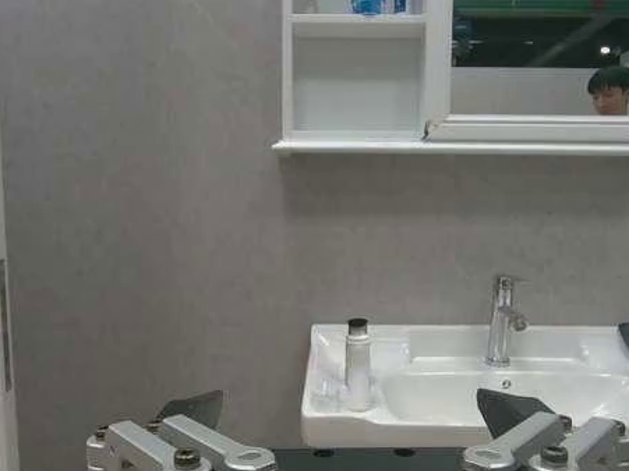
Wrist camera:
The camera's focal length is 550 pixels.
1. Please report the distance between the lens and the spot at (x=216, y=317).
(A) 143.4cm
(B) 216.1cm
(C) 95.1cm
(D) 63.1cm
C
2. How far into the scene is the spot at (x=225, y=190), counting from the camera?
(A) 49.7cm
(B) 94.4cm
B
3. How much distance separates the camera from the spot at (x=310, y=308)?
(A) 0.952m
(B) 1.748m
A
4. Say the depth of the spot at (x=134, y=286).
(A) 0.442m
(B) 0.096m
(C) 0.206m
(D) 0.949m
D
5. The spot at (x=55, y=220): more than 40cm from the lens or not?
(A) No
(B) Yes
B
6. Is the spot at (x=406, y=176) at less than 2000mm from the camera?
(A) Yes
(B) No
A
